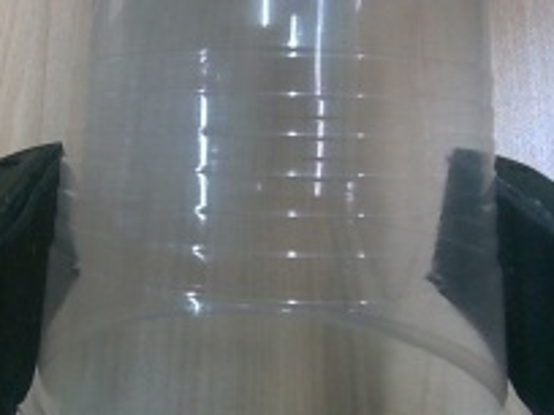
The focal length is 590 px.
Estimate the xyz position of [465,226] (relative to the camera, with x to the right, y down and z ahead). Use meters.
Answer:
(0.025, 0.002, 0.083)

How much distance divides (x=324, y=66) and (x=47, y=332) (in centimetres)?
5.7

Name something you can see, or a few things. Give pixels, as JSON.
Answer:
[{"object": "clear plastic cup", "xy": [278, 180]}]

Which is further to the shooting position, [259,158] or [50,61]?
[50,61]

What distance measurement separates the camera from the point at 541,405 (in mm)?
83

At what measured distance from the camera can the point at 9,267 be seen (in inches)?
2.89

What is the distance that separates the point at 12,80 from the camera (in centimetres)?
20.4

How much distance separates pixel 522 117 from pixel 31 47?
0.167m

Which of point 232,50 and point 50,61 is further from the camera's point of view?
point 50,61

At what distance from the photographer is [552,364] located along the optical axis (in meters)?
0.079

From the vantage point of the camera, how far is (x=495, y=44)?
183 mm

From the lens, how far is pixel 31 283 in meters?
0.082

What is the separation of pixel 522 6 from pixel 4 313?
0.570 ft

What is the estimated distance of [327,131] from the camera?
77mm

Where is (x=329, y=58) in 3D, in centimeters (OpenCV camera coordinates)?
(0.7, -1.9, 7.6)

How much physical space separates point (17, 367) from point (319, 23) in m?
0.062

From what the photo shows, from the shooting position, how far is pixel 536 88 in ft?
0.585
